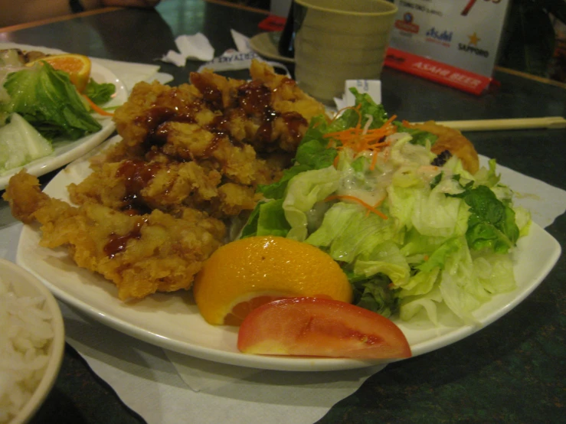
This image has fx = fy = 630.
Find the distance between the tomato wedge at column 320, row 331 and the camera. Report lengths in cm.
It's roughly 24.9 cm from the lens.
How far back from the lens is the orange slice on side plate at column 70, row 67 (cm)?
I'd say 46.3 cm.
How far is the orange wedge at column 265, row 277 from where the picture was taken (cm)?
Roughly 26.4 cm from the viewpoint.
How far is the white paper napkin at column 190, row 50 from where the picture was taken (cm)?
Estimated at 60.6 cm.
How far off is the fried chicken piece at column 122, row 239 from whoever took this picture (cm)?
Its depth is about 27.9 cm.
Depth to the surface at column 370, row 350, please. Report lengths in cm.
About 24.6 cm.
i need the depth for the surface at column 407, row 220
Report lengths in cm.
About 29.9 cm.
